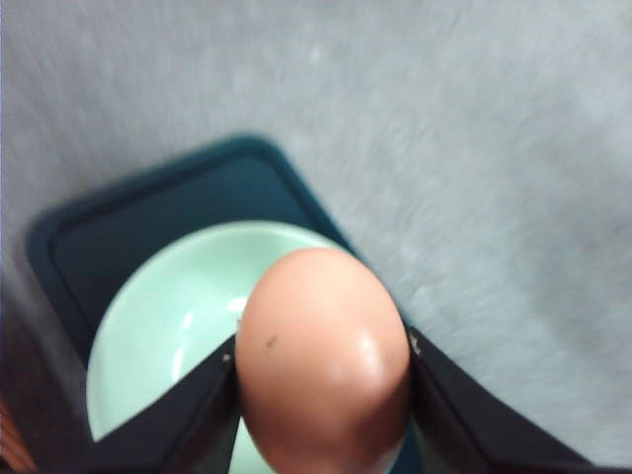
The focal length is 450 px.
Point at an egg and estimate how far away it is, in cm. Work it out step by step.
Pixel: (323, 355)
Edges: (236, 360), (409, 360)
Span in the image = 409 - 236 = 173 px
Physical span ≈ 4.2 cm
Distance = focal length * physical span / span in the image = 450 * 4.2 / 173 = 10.9 cm
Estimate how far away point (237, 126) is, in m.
0.321
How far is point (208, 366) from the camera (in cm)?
10.4
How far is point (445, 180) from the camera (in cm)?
34.8
